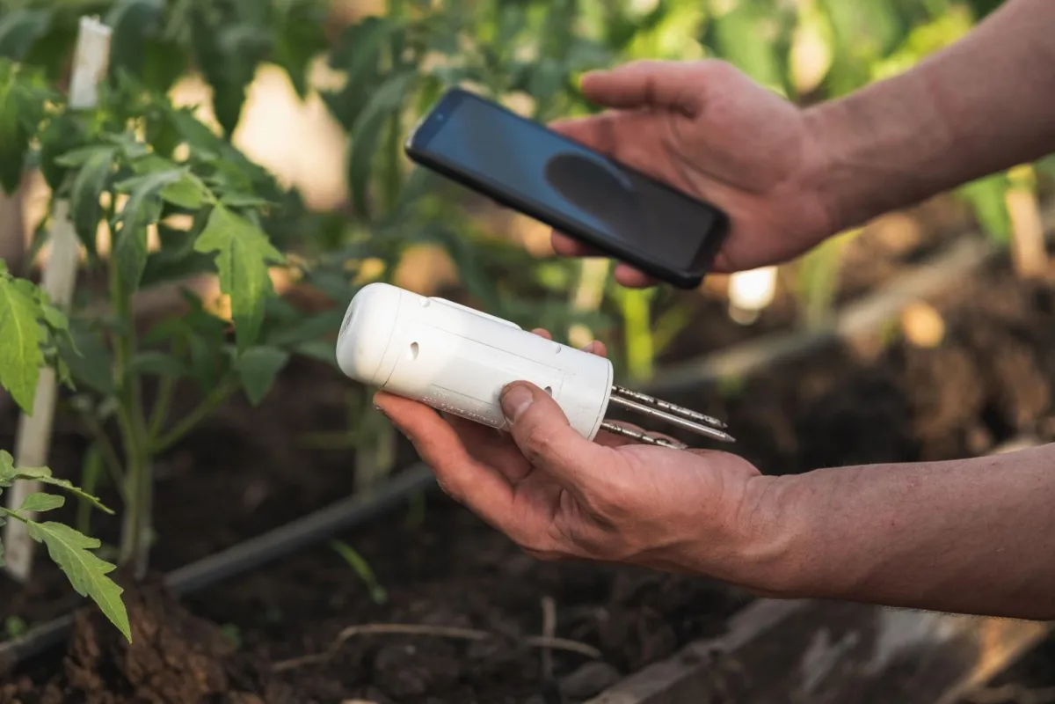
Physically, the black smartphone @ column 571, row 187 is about 0.165 meters in length.
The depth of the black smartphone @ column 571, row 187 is 0.997 meters.
